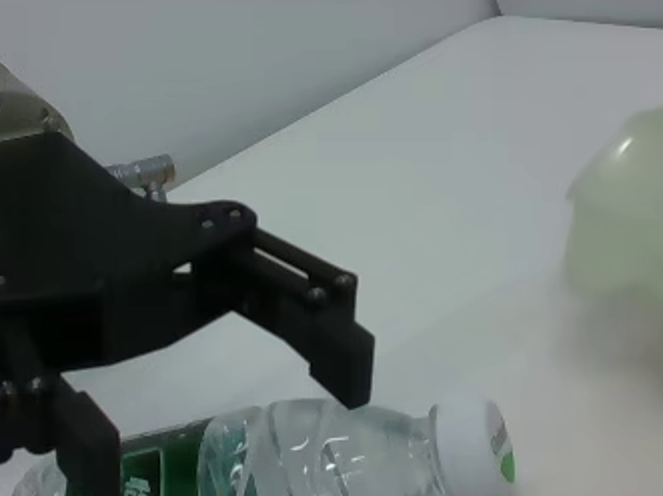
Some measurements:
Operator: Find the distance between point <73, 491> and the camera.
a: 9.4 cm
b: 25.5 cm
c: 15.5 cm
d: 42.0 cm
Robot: d: 42.0 cm
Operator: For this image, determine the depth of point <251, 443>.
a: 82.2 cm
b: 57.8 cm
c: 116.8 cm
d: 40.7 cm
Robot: d: 40.7 cm
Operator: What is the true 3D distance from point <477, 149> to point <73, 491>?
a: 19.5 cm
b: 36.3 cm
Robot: b: 36.3 cm
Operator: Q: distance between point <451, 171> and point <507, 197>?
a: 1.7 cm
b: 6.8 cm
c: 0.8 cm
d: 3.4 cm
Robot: b: 6.8 cm
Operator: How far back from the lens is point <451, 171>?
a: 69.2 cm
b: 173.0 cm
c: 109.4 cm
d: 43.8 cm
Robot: a: 69.2 cm
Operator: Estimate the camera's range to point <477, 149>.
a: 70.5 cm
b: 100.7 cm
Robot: a: 70.5 cm
